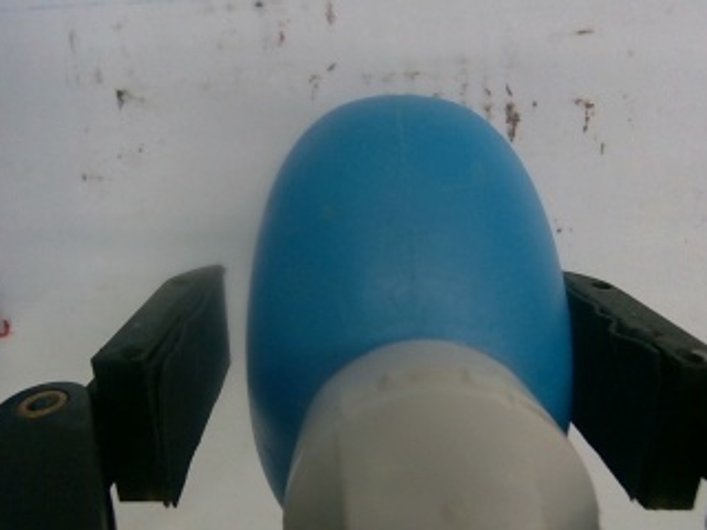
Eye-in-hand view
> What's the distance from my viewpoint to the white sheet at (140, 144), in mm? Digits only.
222
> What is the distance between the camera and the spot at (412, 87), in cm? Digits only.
21.9
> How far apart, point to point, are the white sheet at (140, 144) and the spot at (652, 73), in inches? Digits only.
9.3
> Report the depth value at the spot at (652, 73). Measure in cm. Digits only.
22.0
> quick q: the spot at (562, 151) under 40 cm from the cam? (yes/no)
yes
